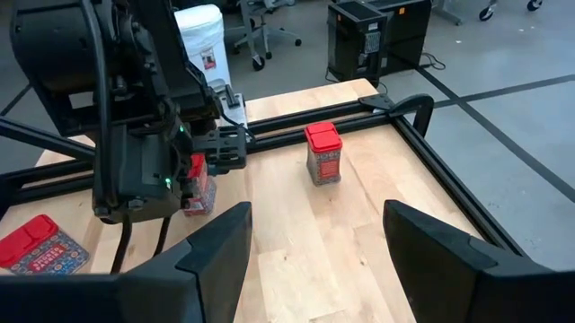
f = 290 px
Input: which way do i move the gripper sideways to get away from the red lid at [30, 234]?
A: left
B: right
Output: B
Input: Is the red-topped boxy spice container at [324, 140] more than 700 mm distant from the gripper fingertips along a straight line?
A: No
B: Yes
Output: A
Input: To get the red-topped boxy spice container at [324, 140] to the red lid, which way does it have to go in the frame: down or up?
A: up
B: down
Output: B
